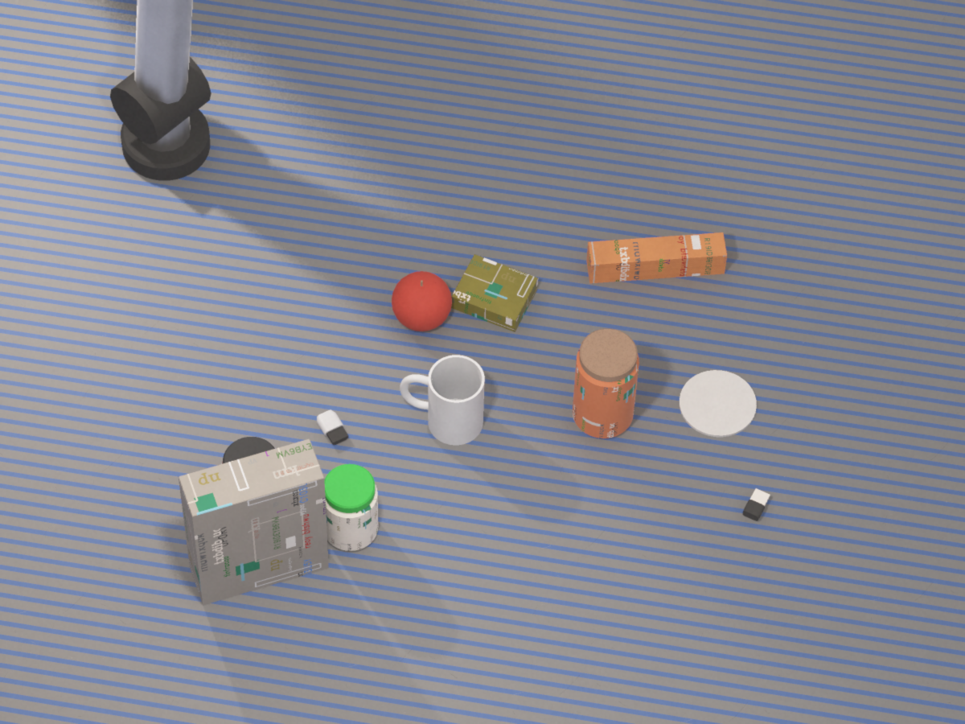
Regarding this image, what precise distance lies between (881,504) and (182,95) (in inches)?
40.47

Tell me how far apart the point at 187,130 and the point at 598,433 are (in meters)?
0.69

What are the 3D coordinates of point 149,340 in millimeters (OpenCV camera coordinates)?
(-422, -27, 3964)

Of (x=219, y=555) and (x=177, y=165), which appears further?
(x=177, y=165)

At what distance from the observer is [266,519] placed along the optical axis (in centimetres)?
364.3

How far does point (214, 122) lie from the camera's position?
4.15 m

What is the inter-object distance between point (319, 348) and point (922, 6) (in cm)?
98.8

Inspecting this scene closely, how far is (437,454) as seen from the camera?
388.1 cm

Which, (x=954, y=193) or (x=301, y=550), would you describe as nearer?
(x=301, y=550)

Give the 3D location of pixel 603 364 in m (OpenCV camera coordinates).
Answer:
(0.146, 0.002, 3.785)

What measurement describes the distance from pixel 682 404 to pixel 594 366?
0.19 metres

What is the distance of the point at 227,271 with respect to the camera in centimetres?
402.4

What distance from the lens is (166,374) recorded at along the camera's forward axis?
12.917 feet

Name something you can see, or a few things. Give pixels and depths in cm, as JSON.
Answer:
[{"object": "box", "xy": [255, 521], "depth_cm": 363.8}, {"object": "coaster", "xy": [717, 403], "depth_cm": 392.3}]

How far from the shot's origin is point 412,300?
154.57 inches

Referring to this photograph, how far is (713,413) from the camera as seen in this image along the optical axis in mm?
3915

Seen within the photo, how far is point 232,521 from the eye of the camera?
362.1cm

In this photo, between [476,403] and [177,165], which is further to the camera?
[177,165]
